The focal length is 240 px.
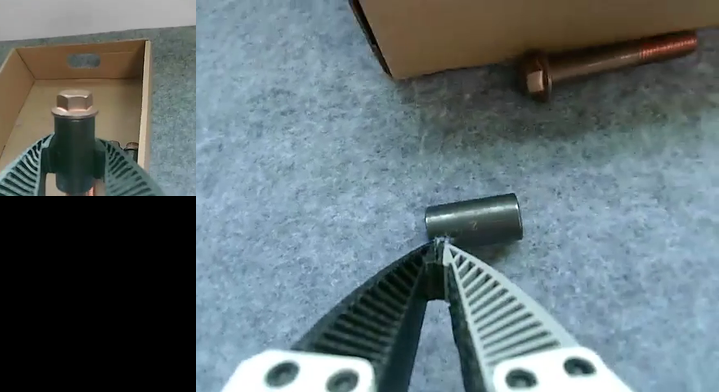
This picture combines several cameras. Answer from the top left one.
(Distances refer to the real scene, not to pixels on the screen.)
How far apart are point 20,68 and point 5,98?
0.05m

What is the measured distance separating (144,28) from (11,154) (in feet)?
0.95

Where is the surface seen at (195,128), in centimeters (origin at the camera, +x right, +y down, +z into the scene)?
(11.2, 3.5, 27.9)

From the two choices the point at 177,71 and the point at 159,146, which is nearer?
the point at 159,146

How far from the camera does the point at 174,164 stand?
26.2 cm

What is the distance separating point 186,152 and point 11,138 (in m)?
0.23

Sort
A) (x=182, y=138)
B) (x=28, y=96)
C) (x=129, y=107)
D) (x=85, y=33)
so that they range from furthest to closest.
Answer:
(x=85, y=33) > (x=28, y=96) > (x=129, y=107) > (x=182, y=138)

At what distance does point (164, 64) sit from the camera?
35.6 cm

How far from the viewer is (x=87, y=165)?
0.12 meters

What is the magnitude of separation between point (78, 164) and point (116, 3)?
33.7cm

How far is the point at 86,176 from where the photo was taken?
0.12 metres

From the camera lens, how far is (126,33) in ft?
1.41

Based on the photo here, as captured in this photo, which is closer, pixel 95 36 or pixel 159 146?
pixel 159 146

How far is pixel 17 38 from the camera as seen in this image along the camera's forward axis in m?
0.51

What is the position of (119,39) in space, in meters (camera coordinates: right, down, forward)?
(0.038, -0.102, 0.425)

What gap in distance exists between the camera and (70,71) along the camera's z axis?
1.222ft

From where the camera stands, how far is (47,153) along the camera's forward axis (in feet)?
0.38

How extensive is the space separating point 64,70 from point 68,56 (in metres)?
0.03

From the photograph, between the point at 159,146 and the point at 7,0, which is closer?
the point at 159,146

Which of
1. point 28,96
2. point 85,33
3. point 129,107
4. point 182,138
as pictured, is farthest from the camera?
point 85,33

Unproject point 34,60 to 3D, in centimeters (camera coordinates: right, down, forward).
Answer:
(-9.4, -5.7, 36.8)

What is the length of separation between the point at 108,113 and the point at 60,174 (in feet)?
0.71

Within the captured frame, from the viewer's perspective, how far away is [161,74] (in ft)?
1.13
